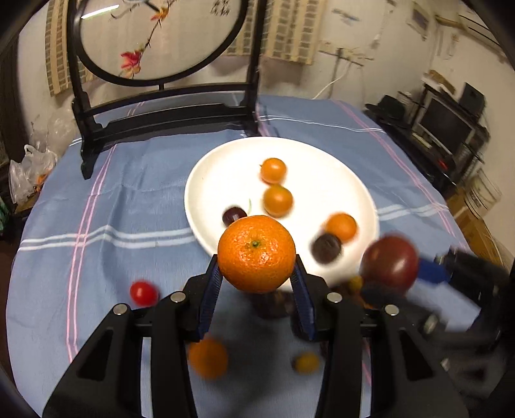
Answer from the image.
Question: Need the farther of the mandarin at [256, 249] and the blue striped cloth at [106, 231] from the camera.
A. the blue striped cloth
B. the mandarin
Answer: A.

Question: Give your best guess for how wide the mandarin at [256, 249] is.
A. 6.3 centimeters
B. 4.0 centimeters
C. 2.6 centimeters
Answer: B.

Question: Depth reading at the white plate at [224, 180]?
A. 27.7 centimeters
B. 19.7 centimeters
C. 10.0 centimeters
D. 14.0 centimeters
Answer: A.

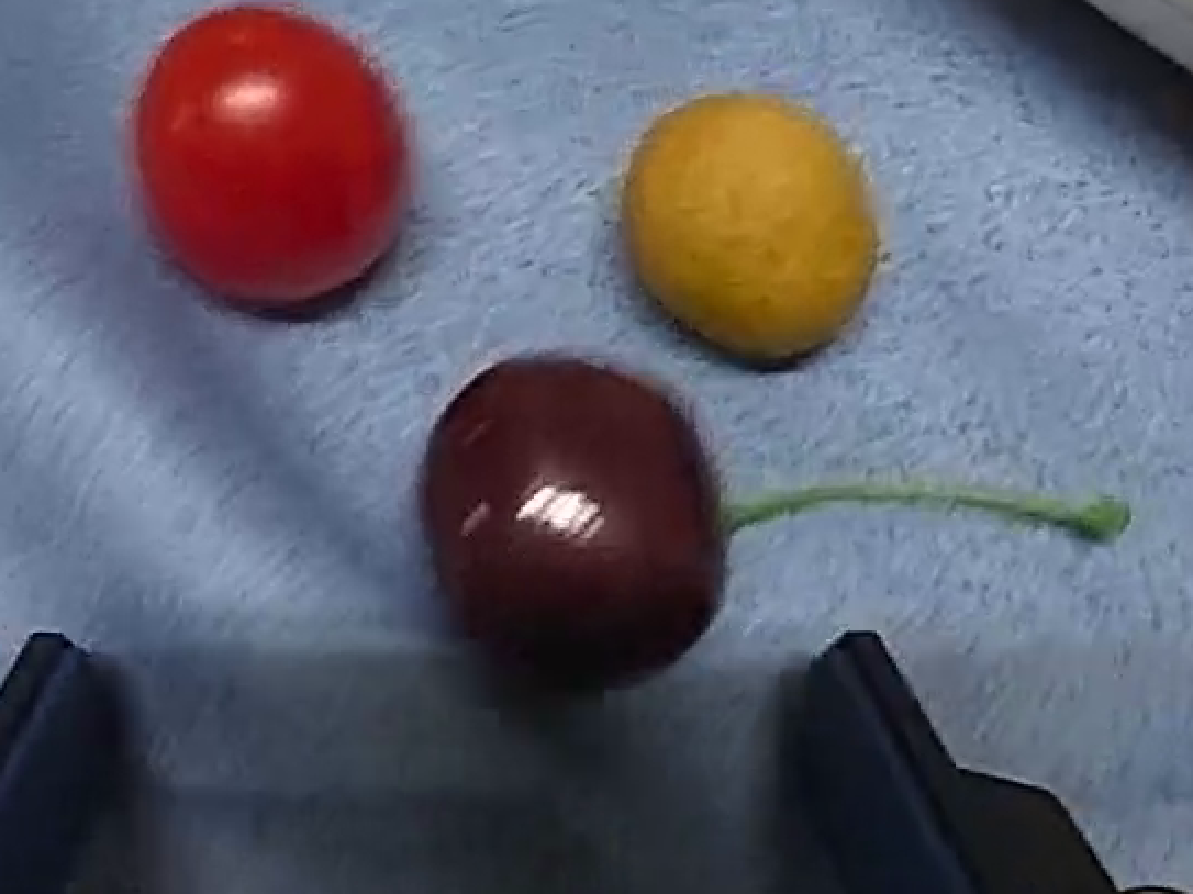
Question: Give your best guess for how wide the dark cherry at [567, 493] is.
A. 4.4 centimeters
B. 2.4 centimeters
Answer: B.

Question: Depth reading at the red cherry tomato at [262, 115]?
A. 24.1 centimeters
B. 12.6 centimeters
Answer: B.

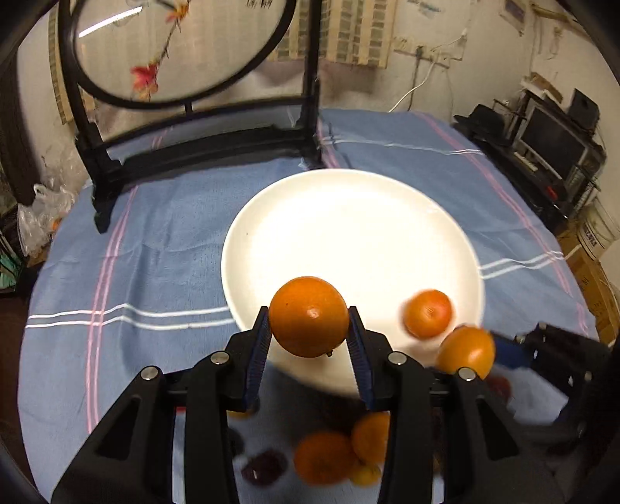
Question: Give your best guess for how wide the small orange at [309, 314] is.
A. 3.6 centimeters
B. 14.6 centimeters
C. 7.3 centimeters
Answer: A.

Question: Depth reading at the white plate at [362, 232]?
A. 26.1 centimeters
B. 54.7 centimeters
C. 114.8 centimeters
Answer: A.

